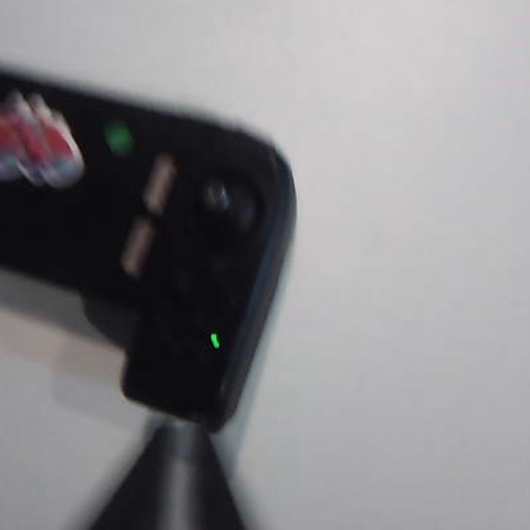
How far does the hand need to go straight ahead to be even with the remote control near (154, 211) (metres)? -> Close to 0.118 metres.
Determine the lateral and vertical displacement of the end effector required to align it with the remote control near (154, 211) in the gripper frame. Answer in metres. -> It's 0.025 metres to the left and 0.028 metres down in the gripper's frame.
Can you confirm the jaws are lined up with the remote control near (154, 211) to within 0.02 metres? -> No.
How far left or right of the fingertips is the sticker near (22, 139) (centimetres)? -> That's 7.8 centimetres to the left.
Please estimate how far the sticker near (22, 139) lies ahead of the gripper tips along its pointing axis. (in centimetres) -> Roughly 14.6 centimetres.
